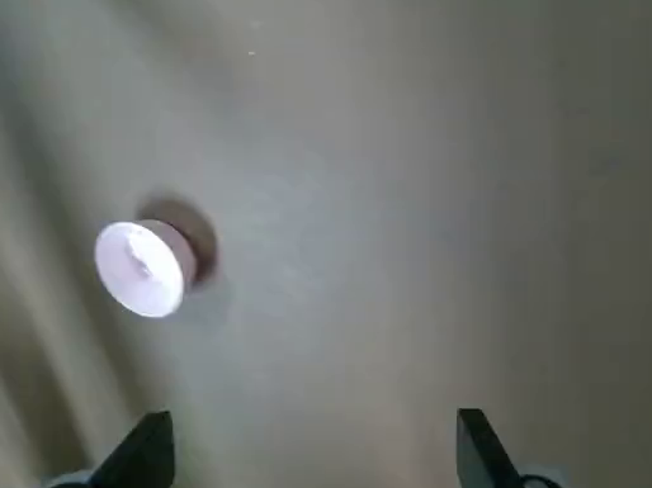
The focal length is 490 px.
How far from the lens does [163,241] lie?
58.8cm

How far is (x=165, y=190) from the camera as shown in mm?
571

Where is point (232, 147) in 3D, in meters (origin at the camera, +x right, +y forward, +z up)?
(-0.097, 0.518, 0.101)

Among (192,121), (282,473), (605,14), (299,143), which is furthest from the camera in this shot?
(282,473)

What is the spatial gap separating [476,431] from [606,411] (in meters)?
0.446

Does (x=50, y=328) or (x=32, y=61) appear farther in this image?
(x=50, y=328)

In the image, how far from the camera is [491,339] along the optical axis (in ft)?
1.613

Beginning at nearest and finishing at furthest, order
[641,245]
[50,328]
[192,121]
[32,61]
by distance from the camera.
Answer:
[641,245] < [192,121] < [32,61] < [50,328]

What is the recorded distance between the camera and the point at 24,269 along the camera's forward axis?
715 millimetres

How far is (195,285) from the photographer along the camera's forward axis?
23.98 inches

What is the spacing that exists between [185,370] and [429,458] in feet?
1.104

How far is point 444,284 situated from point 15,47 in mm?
550

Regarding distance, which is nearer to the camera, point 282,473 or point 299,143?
point 299,143

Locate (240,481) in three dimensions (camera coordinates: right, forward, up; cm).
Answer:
(-12.4, 71.8, -34.6)

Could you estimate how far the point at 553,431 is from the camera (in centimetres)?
50.5

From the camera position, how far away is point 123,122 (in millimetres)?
558

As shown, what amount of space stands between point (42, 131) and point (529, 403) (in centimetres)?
64.2

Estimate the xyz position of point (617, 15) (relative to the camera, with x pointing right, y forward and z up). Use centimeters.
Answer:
(21.8, 35.6, 17.2)

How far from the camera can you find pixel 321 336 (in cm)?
56.8

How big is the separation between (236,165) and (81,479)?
43.7cm

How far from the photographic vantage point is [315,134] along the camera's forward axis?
18.89 inches

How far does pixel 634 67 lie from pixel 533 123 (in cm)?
8.2

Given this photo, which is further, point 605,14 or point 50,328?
point 50,328
